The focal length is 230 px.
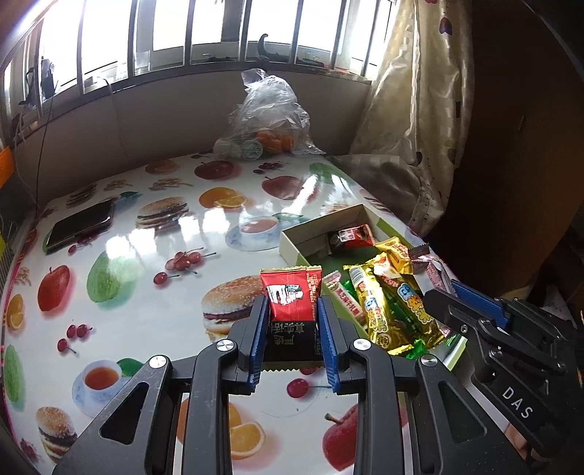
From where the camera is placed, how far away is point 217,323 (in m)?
0.21

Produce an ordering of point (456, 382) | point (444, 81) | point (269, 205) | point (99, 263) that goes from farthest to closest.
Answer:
point (444, 81) > point (269, 205) > point (99, 263) > point (456, 382)

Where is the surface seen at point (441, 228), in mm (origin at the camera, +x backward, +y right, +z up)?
(-763, 615, 70)

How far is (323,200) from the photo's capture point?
384 mm

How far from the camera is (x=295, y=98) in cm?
38.1

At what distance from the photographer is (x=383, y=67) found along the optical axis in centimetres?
52.8

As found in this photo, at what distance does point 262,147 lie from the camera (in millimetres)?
465

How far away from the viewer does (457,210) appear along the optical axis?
702mm

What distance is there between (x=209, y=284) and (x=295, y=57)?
2.011 feet

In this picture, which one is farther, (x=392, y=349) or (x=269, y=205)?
(x=269, y=205)

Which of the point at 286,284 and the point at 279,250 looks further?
the point at 279,250

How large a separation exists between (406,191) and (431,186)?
0.280 feet

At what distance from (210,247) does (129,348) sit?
0.539 ft

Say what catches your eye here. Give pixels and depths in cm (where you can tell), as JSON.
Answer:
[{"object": "green-edged snack box", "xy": [302, 240], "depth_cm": 29.9}, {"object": "curtain", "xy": [412, 109], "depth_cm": 50.8}, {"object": "table", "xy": [145, 255], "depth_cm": 25.7}, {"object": "phone", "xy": [80, 225]}]

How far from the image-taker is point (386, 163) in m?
0.60

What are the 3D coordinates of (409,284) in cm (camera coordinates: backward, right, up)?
(-23.4, 13.9, -4.5)

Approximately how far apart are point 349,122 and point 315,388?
0.76 meters

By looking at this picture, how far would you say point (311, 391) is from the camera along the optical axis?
0.18 meters
